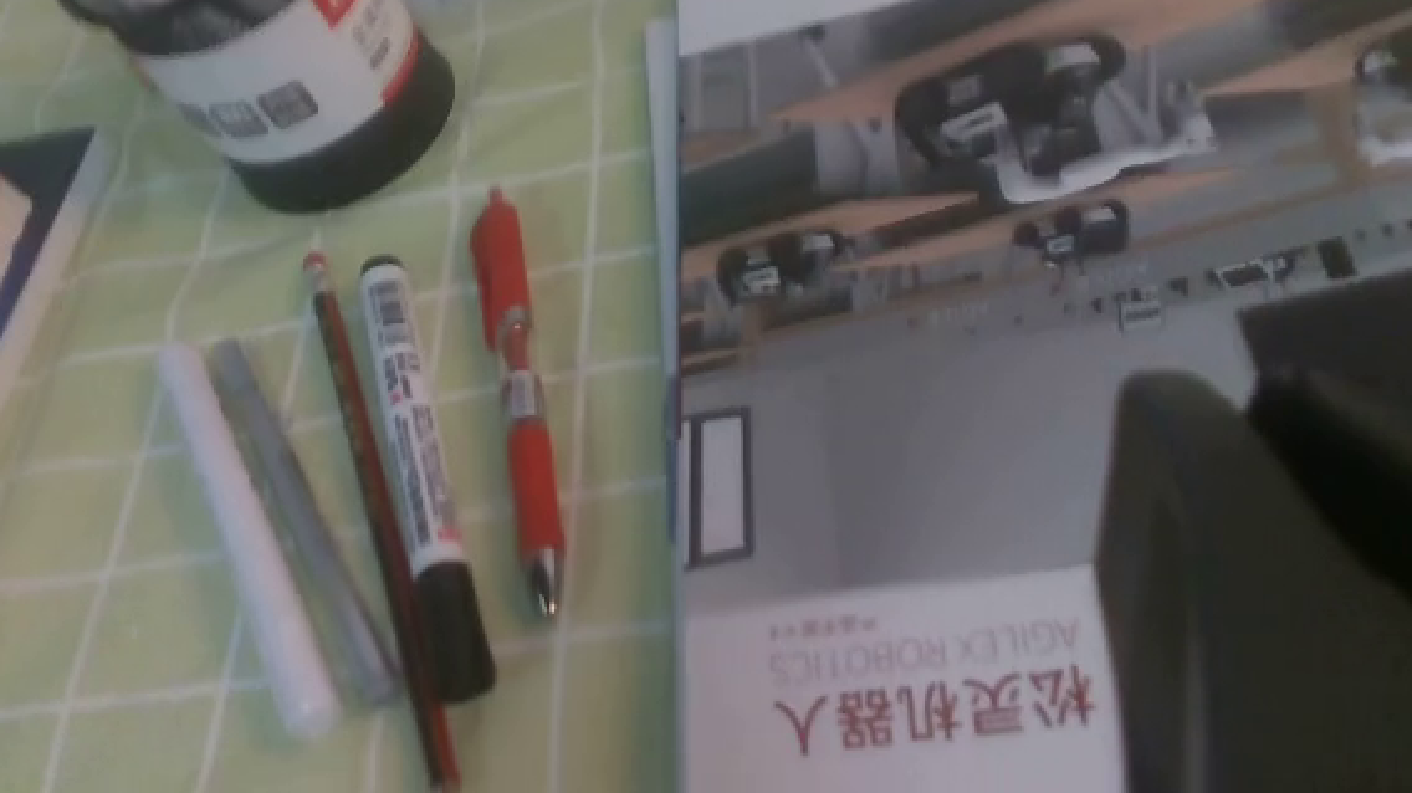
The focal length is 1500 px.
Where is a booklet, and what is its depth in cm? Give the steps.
Position in the image: (1027, 128)
Edge pixels: (677, 279), (1353, 279)
Span in pixels = 1353 - 677 = 676 px
Physical span ~ 16.3 cm
Distance = focal length * physical span / span in pixels = 1500 * 16.3 / 676 = 36.2 cm
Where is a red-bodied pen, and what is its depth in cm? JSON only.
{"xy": [498, 234], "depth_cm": 44.6}
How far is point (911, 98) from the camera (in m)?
0.419
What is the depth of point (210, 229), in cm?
51.5
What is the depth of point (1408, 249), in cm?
33.4
